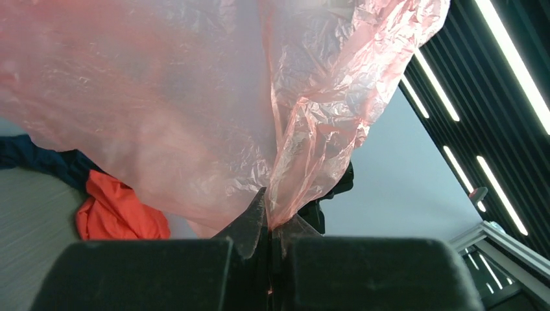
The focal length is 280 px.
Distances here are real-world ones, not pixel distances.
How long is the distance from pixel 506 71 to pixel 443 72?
80.0 cm

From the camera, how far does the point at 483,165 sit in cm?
323.3

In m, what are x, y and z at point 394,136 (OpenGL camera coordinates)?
(0.373, 0.066, -0.866)

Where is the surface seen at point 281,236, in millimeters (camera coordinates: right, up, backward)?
(2, -23, -82)

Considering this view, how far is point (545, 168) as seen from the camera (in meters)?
2.329

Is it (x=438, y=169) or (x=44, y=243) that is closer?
(x=44, y=243)

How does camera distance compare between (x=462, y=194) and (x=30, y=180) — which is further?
(x=462, y=194)

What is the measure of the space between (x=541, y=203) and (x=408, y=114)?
287.6 cm

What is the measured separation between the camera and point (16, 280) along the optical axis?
548 mm

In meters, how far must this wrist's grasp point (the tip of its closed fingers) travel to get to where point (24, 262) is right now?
0.702

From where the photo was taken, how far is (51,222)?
2.209 ft

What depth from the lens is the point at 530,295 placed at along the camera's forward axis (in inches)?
140.33

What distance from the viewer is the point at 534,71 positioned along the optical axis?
6.016 ft

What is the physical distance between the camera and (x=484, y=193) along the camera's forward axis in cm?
98.0

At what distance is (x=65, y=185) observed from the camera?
766 mm

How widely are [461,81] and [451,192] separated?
233.3 cm

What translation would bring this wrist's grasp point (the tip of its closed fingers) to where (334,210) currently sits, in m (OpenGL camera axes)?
(0.199, -0.158, -0.771)

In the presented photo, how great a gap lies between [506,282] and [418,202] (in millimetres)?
4303

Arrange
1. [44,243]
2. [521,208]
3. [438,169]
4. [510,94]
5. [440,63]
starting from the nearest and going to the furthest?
1. [44,243]
2. [438,169]
3. [510,94]
4. [440,63]
5. [521,208]

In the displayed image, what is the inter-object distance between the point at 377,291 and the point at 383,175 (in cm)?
92.5

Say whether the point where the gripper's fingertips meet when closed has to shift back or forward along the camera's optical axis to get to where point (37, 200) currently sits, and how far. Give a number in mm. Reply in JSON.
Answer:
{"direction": "forward", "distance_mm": 528}

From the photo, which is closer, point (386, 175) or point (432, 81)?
point (386, 175)

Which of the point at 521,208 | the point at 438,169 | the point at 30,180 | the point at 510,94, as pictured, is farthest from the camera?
the point at 521,208

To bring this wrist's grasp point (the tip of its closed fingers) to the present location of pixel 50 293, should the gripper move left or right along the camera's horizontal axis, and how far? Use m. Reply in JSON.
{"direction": "left", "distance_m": 0.022}

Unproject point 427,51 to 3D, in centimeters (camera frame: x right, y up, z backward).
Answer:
(160.4, 111.1, -290.9)

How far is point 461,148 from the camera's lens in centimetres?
345.4

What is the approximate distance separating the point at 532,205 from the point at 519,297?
5.768 feet
